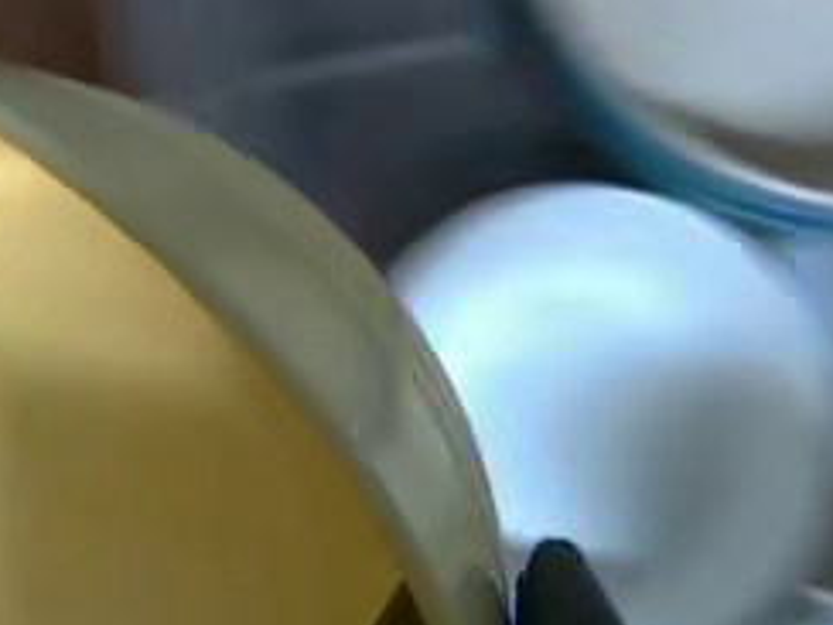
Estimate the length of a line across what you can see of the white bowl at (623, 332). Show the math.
True size ≈ 12.0 cm
Opposite edges: (556, 187), (746, 618)
Size in pixels = √((746 - 556)² + (618 - 187)²) = 471 px
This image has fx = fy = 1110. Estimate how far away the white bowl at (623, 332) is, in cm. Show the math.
Distance = focal length · true size / size in pixels = 1110 · 12.0 / 471 = 28.3 cm
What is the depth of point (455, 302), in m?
0.290
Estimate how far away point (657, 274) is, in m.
0.293
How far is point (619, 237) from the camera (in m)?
0.285
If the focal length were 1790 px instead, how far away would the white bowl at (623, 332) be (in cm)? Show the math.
Distance = focal length · true size / size in pixels = 1790 · 12.0 / 471 = 45.6 cm
